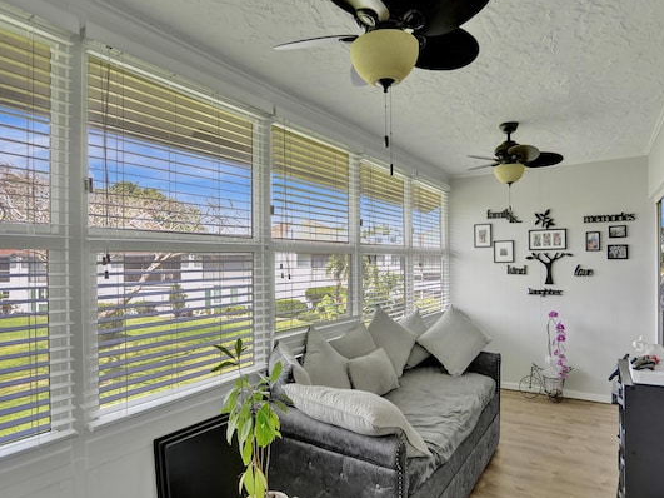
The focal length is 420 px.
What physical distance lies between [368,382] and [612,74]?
2.47m

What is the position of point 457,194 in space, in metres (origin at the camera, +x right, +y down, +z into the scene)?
(1.65, -0.71, 5.42)

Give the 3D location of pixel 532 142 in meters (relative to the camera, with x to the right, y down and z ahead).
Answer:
(1.87, -0.99, 3.83)

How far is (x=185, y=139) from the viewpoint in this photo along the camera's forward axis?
224 centimetres

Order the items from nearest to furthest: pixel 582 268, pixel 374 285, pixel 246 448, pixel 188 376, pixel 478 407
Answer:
1. pixel 246 448
2. pixel 188 376
3. pixel 478 407
4. pixel 374 285
5. pixel 582 268

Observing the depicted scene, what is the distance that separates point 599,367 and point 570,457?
65.9 inches

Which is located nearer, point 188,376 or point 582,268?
point 188,376

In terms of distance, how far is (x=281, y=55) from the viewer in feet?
7.52

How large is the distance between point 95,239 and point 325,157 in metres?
1.85

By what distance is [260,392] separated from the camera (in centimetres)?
157

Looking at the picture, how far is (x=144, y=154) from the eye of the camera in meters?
2.05

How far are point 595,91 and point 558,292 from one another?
2.68 m

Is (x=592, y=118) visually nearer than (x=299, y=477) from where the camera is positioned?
No

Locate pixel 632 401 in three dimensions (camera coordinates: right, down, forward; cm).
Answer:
(150, 76, 202)

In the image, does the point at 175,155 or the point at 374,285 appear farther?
the point at 374,285

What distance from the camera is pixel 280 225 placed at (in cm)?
281

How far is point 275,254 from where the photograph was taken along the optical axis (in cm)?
276

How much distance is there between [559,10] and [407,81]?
3.09ft

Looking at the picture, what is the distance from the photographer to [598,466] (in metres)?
3.08

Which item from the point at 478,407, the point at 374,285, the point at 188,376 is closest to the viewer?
the point at 188,376

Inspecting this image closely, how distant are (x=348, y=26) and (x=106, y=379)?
1936mm

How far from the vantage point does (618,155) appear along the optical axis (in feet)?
14.3

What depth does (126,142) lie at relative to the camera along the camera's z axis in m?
1.98
